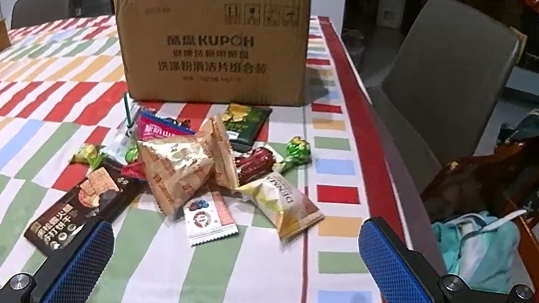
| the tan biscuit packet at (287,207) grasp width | 3 centimeters. |
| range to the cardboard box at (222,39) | 33 centimeters. |
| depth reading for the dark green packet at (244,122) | 34 centimeters. |
